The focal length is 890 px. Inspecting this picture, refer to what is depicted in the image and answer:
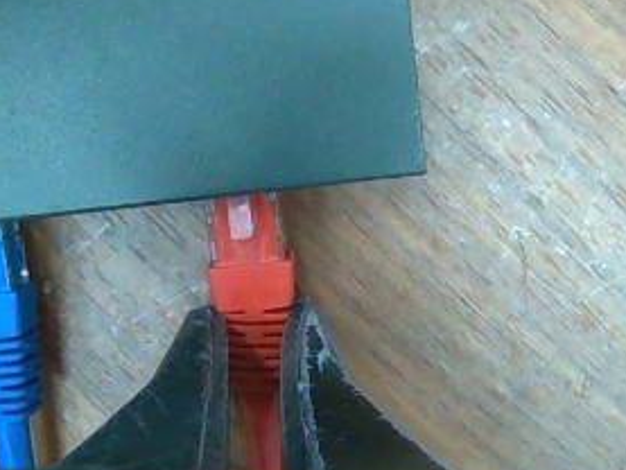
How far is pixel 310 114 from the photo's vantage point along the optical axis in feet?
0.403

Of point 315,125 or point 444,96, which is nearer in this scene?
point 315,125

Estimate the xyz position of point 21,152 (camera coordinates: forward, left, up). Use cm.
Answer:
(12.4, 4.1, 1.2)

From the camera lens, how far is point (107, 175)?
0.408 ft

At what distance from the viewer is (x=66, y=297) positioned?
0.157 meters

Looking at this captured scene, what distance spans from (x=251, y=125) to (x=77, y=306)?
55 millimetres

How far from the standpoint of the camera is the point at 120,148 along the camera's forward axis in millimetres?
124

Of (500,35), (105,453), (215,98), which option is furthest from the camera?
(500,35)

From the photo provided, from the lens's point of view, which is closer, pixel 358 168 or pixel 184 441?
pixel 184 441

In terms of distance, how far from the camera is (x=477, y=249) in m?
0.153

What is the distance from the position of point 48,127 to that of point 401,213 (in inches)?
2.40

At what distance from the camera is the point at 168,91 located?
0.122 meters

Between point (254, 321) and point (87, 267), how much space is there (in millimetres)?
37

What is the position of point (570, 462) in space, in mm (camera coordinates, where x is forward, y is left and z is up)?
(156, -44, -39)

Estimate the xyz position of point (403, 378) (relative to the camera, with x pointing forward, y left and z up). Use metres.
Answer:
(0.156, -0.015, -0.025)

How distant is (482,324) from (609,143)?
37mm

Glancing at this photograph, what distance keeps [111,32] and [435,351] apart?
0.250 feet

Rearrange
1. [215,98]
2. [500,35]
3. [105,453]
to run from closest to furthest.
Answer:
[105,453] < [215,98] < [500,35]

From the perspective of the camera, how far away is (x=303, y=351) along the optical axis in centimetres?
11.9

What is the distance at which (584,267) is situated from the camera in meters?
0.152

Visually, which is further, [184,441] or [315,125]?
[315,125]

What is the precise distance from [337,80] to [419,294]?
47mm

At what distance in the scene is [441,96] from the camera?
0.492 ft
